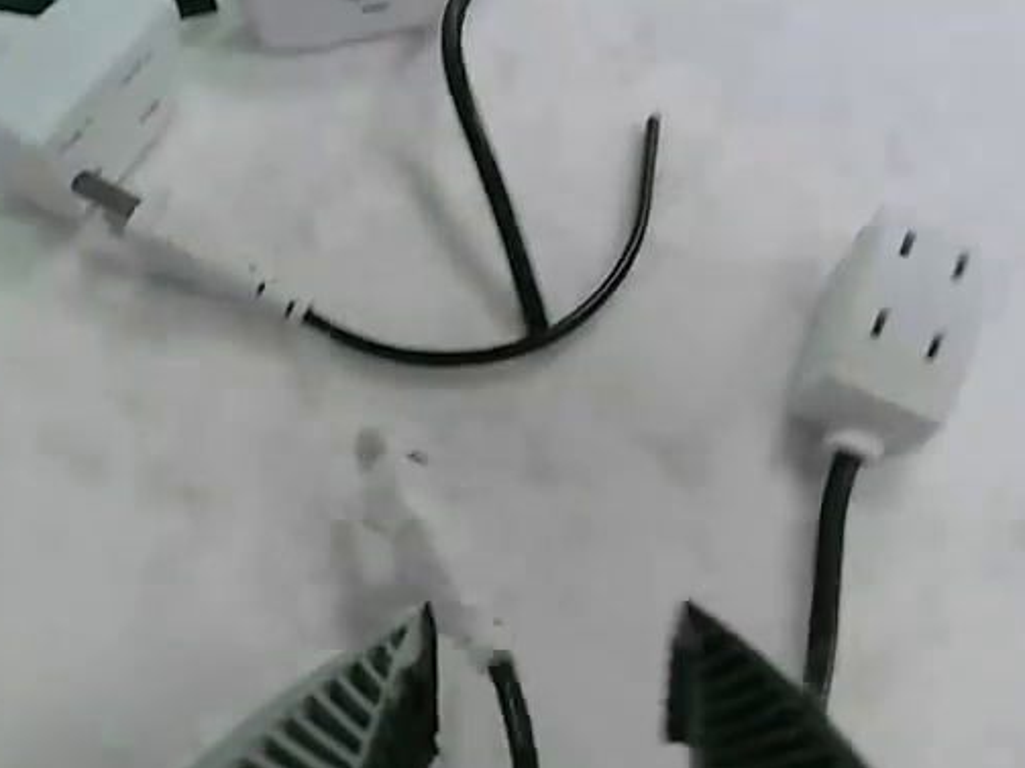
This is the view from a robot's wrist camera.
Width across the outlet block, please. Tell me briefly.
The outlet block is roughly 32 millimeters across.
